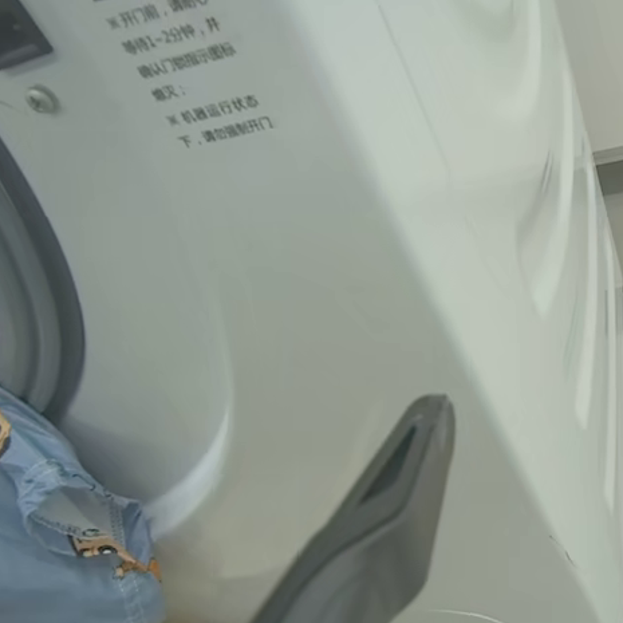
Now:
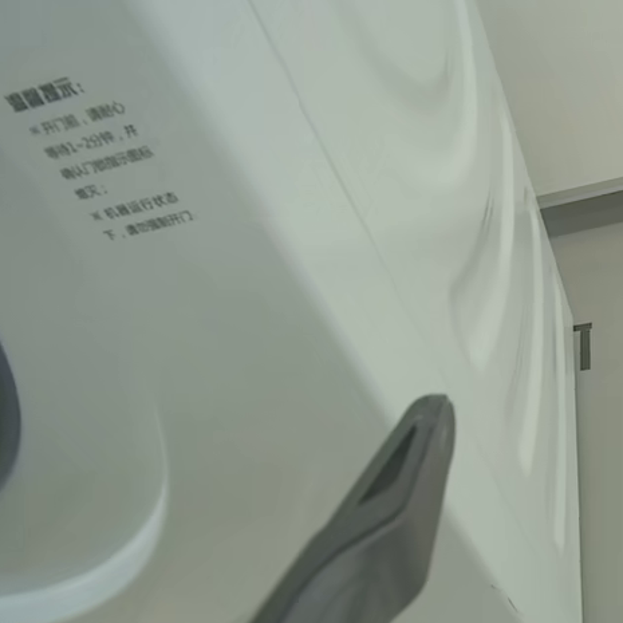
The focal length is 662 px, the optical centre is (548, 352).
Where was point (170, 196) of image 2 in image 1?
[251, 99]
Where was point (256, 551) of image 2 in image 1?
[316, 489]
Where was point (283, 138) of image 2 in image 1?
[366, 46]
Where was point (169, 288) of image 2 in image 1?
[244, 204]
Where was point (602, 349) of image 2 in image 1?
out of view
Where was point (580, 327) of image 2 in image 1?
out of view
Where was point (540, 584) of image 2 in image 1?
[593, 540]
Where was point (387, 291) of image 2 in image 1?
[461, 222]
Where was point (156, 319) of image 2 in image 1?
[229, 238]
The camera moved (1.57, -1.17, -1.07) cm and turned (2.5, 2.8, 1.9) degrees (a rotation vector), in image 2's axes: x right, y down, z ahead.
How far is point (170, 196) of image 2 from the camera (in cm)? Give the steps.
Match in image 1: (251, 99)
Lens distortion: small
With the camera's turn undone = (251, 99) rotated by (-2.5, -2.8, -1.9) degrees = (208, 137)
Shift in y = 137 - 196 = -59 px
Pixels from centre = 137 - 352 = -215 px
Depth = (focal length × move down - pixels from centre × move ahead) / shift = (662 × (-1.17) - (-215) × (-1.07)) / (-59) = (-774.54 - 230.05) / (-59) = -1004.59 / (-59) = 17.0 cm
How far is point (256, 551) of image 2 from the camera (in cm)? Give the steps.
Match in image 1: (316, 489)
Lens distortion: small
With the camera's turn undone = (316, 489) rotated by (-2.5, -2.8, -1.9) degrees = (282, 531)
Shift in x = 282 - 256 = 26 px
Pixels from centre = 282 - 548 = -266 px
Depth = (focal length × move right - pixels from centre × move ahead) / shift = (662 × 1.57 - (-266) × (-1.07)) / 26 = (1039.34 - 284.62) / 26 = 754.72 / 26 = 29.0 cm
